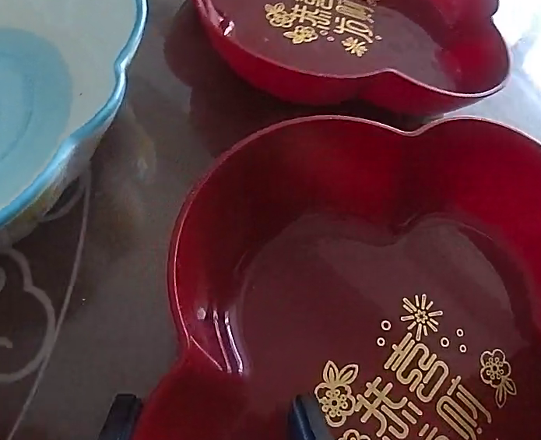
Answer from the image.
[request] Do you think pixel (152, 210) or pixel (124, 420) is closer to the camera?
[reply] pixel (124, 420)
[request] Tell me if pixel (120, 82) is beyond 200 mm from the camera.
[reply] no
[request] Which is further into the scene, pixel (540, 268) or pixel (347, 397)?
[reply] pixel (540, 268)
